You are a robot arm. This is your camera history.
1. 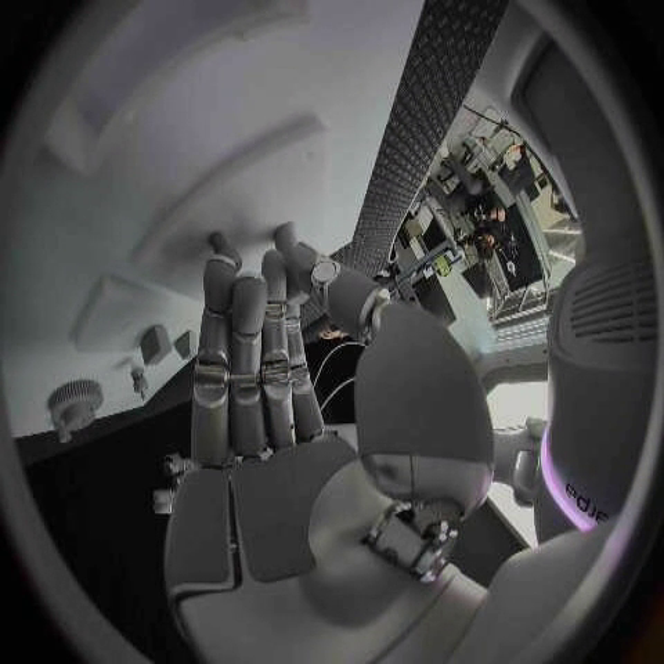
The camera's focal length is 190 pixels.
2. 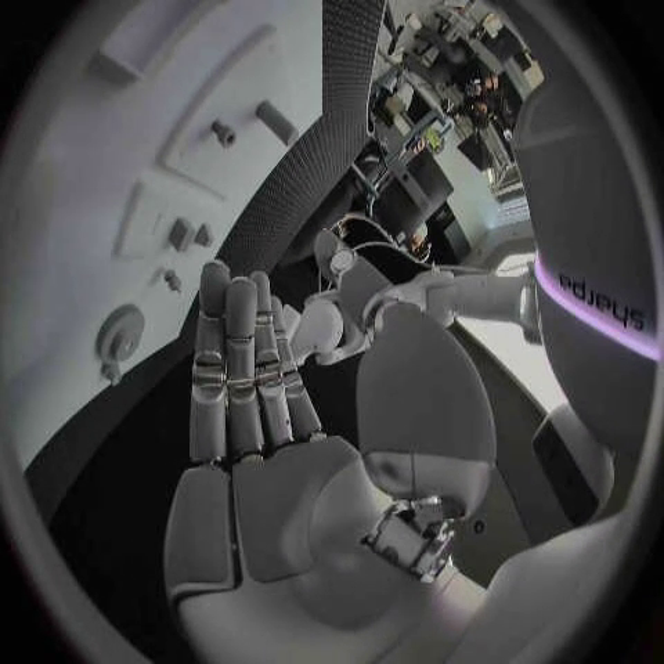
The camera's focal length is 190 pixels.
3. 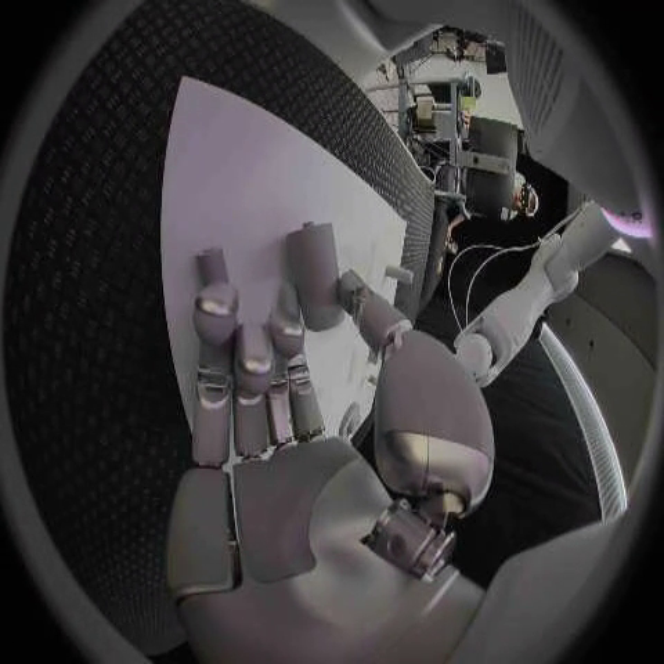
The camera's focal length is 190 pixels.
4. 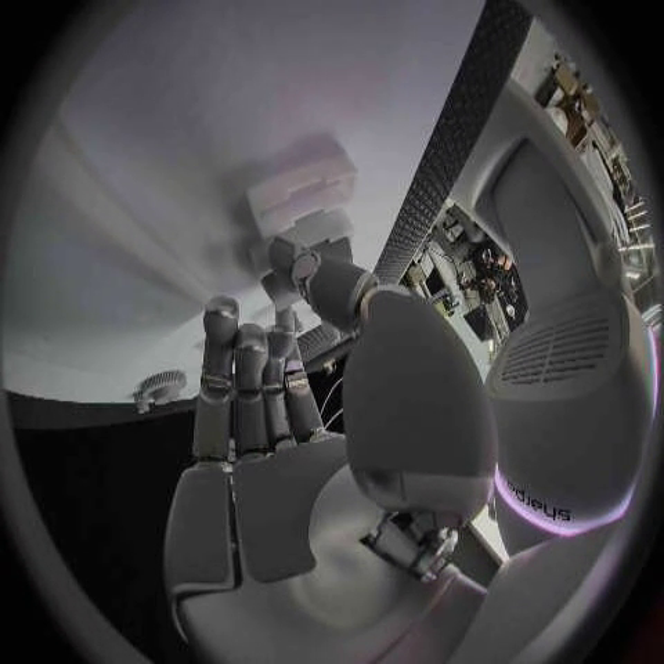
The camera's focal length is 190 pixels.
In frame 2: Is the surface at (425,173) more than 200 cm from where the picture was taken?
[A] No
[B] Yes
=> A
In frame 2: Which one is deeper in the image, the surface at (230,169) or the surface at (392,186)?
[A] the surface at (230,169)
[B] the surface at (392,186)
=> B
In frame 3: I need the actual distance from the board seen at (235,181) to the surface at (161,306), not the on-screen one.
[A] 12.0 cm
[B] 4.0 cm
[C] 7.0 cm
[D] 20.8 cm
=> C
